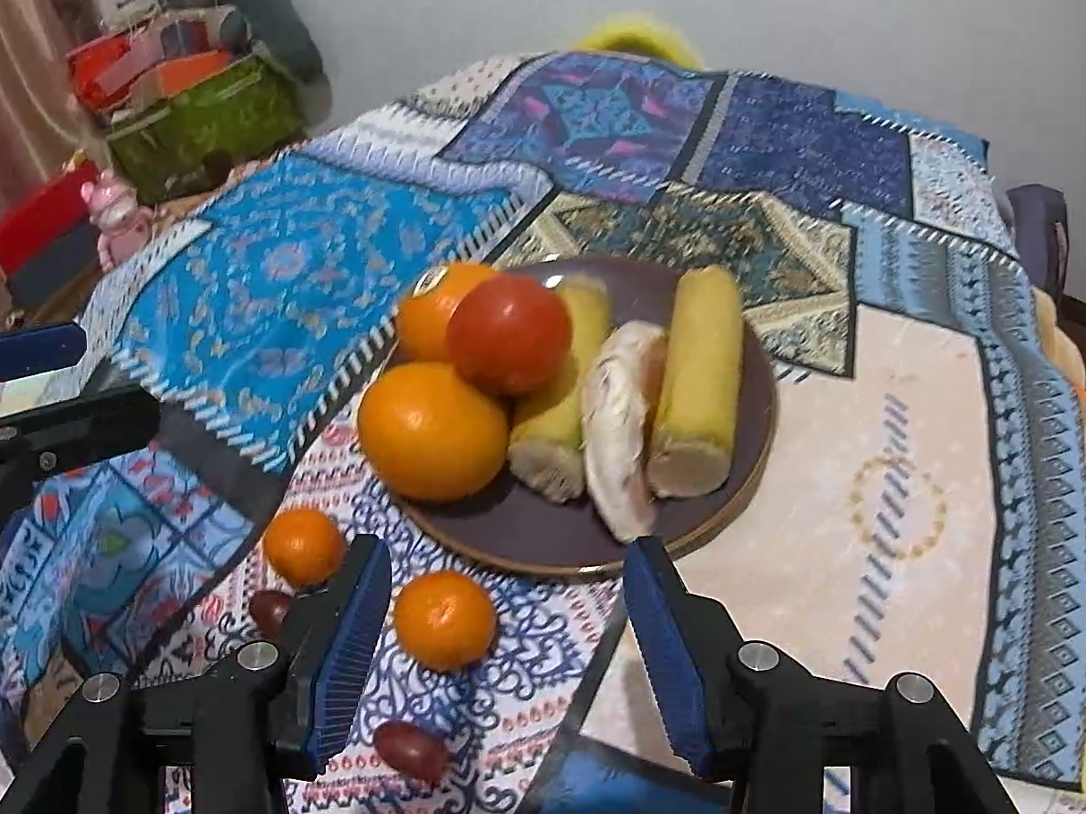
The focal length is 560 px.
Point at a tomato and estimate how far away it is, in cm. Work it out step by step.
Pixel: (511, 329)
Endpoints: (476, 386), (542, 285)
Size in pixels = sqrt((542 - 476)**2 + (386 - 285)**2) = 121 px
Actual size ~ 4.6 cm
Depth = focal length * actual size / size in pixels = 560 * 4.6 / 121 = 21.3 cm
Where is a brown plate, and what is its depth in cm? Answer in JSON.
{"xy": [507, 527], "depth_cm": 22.4}
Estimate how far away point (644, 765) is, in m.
0.156
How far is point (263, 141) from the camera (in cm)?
132.6
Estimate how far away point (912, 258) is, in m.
0.328
